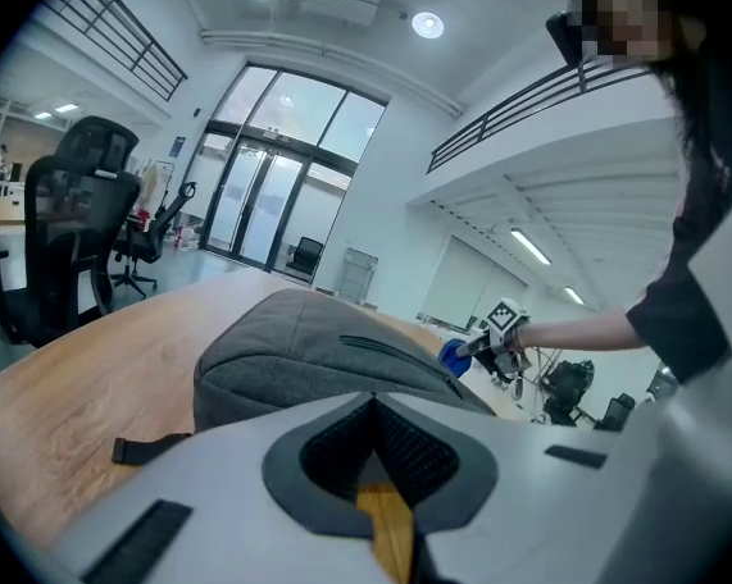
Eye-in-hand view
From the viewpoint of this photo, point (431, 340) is 0.90 m away.
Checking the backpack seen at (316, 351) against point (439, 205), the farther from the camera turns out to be point (439, 205).
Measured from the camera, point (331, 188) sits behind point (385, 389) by 3.61 m.
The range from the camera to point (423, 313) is 4.53 m.
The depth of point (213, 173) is 3.22 m.
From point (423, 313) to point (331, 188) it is 3.50 m.
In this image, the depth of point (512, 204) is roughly 2.08 m.
